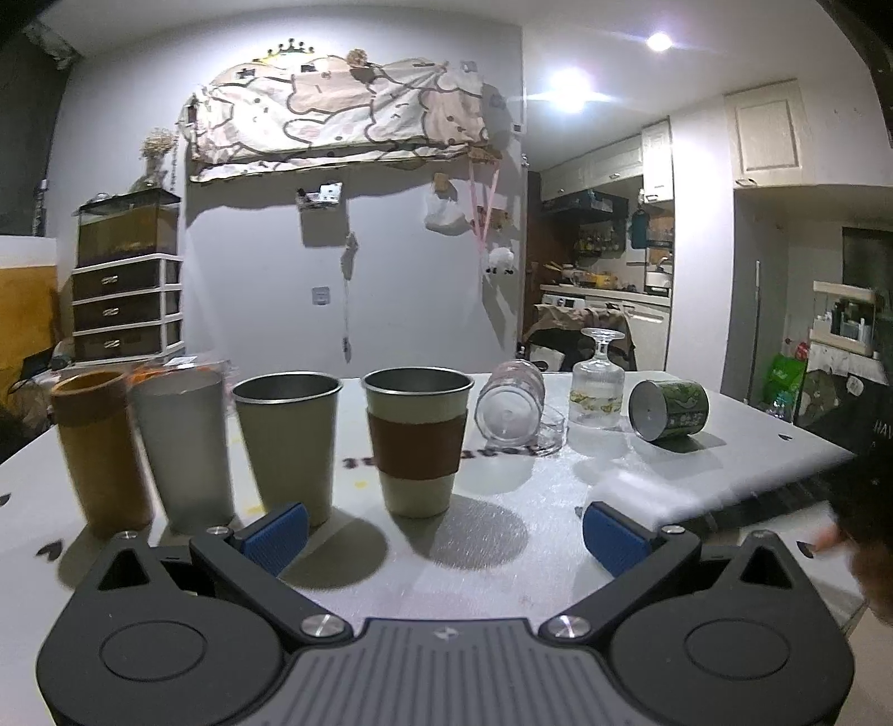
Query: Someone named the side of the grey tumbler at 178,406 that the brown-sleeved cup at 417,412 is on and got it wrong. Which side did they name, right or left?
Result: Left.
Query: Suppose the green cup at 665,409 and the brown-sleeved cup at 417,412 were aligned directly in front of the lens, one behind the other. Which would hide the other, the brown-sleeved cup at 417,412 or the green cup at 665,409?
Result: The brown-sleeved cup.
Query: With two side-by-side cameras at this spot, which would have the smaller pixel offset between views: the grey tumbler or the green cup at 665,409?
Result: The green cup.
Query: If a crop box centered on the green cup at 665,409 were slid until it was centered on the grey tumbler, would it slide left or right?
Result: Left.
